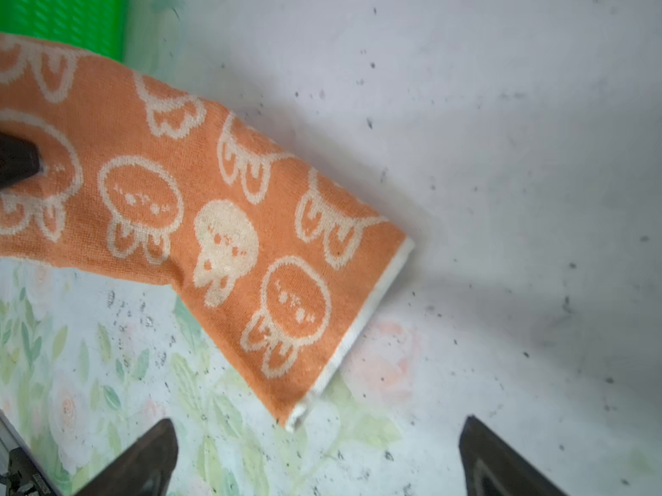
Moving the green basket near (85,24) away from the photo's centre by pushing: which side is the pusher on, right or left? right
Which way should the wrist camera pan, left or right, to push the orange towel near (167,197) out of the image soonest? right
